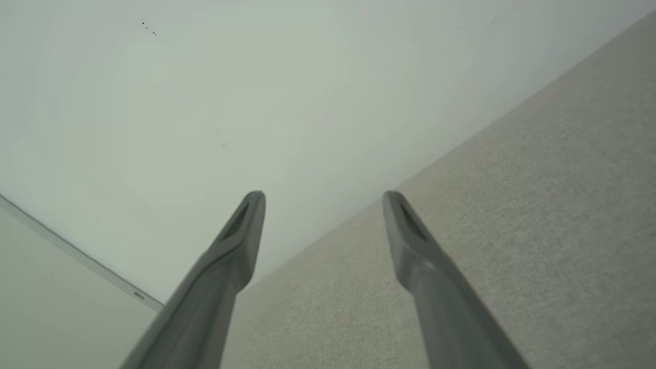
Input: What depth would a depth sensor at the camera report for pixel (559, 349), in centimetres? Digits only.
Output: 17.4
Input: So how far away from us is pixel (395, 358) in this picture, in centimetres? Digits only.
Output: 25.0
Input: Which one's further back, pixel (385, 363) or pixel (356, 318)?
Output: pixel (356, 318)
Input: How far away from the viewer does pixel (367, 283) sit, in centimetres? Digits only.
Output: 34.5
